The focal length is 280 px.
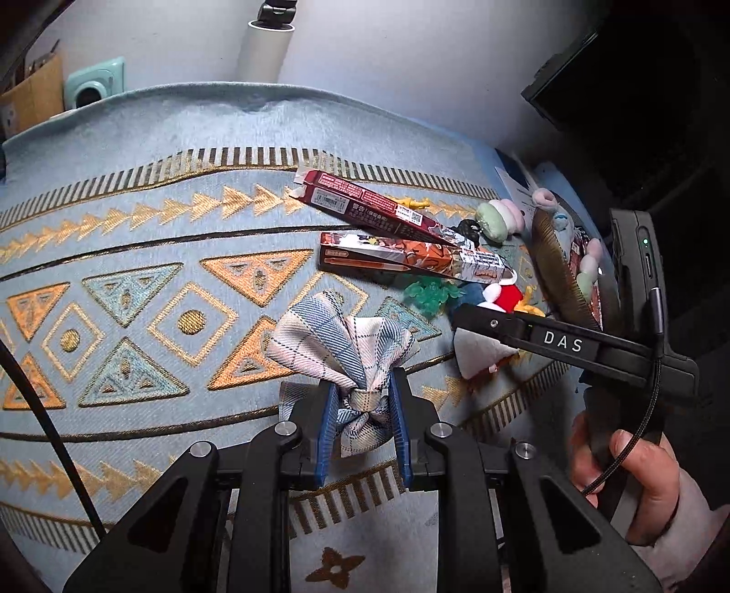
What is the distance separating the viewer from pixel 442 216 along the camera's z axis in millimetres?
295

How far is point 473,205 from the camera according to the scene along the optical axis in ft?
1.11

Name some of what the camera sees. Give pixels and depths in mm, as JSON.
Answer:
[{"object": "tablecloth", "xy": [137, 219], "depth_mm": 151}, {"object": "plaid bow", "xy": [340, 338], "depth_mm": 110}]

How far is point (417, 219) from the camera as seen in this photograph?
222mm

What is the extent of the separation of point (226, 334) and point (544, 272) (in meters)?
0.37

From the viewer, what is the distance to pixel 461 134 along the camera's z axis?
1.434 feet

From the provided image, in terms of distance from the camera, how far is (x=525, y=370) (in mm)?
269

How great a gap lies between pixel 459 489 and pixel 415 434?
26 millimetres

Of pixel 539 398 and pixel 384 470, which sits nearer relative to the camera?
pixel 384 470

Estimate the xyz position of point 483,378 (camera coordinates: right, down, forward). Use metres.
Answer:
(0.112, 0.067, 0.237)

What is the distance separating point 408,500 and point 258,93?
0.37m

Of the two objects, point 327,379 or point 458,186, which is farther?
point 458,186

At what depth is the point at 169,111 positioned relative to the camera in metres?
0.17

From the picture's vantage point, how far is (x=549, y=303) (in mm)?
344

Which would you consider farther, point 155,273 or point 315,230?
point 315,230

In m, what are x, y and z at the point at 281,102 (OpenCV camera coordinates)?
(-0.082, -0.205, 0.219)

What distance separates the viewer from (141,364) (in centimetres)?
12.8

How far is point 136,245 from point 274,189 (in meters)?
0.12
